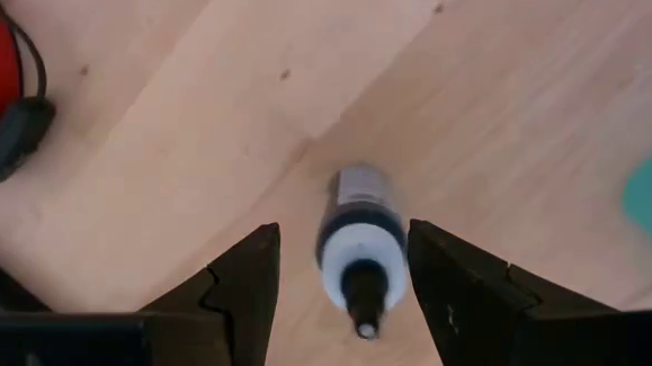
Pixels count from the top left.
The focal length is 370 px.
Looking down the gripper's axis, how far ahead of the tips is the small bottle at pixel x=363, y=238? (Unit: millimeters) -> 5
